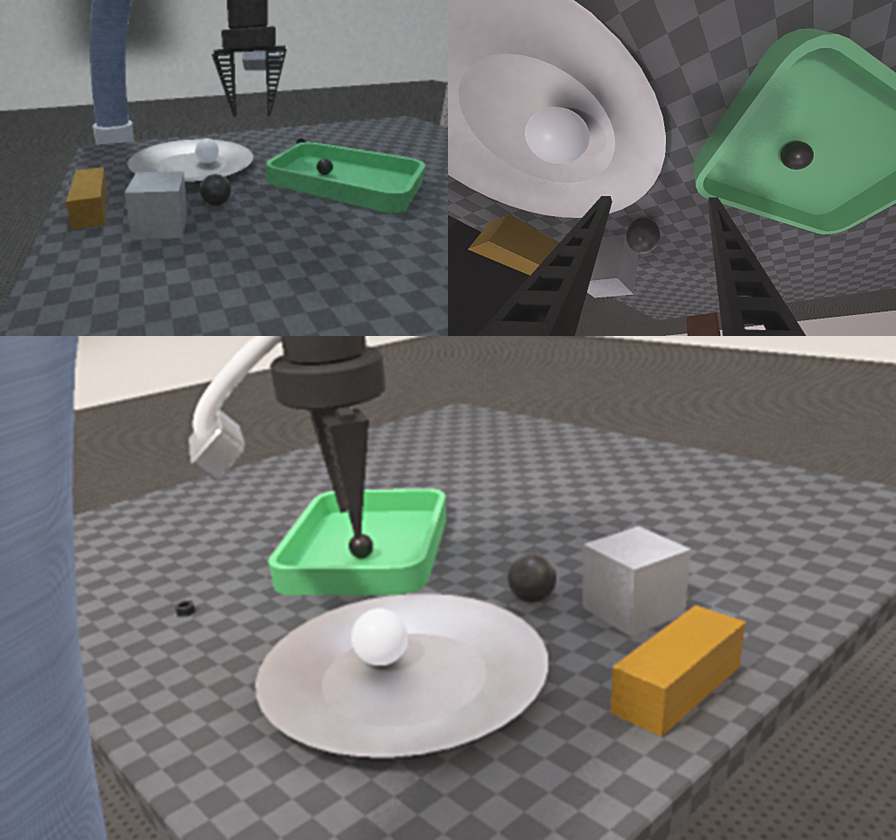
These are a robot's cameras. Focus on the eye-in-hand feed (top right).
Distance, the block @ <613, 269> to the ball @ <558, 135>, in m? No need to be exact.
0.19m.

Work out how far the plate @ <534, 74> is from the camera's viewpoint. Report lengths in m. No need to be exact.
0.14m.

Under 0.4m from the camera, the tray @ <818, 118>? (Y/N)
Y.

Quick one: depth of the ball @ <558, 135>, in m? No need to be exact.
0.13m.

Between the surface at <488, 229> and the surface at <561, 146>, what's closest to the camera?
The surface at <561, 146>.

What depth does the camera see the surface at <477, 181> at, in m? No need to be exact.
0.20m.

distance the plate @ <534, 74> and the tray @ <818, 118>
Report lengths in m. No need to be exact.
0.23m.

